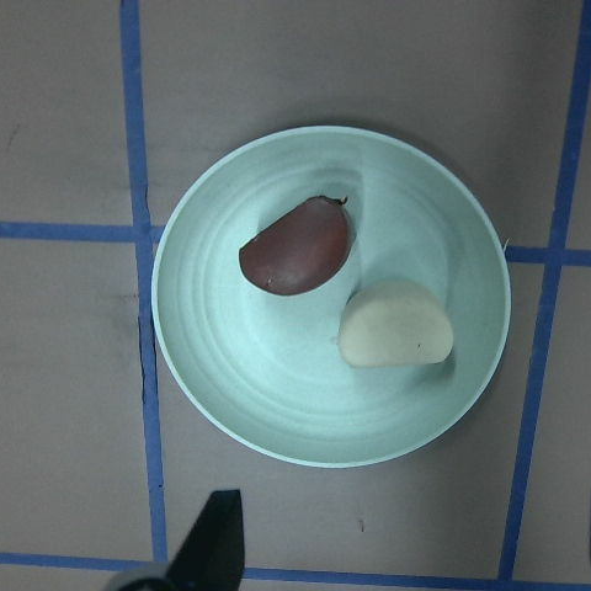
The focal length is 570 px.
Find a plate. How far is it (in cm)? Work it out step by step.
Location: (251, 353)
Edge pixels: (153, 296), (509, 296)
Span in pixels = 509 - 153 = 356 px
Real span ≈ 19.7 cm
Distance from the camera = focal length * real span / span in pixels = 570 * 19.7 / 356 = 31.5 cm
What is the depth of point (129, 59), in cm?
30.4
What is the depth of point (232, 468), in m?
0.376
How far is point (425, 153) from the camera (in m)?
0.292
